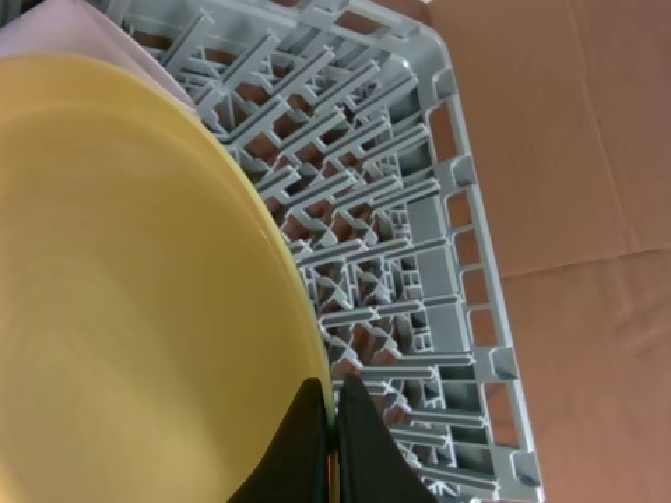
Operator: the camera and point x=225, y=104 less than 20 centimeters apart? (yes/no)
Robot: No.
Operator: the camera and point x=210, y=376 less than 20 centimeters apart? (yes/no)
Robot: Yes.
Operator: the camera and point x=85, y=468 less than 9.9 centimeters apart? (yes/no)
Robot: No.
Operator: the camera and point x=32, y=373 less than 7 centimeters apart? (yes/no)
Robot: No.
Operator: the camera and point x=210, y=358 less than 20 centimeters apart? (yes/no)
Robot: Yes.
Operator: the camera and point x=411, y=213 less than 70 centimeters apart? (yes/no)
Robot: Yes.
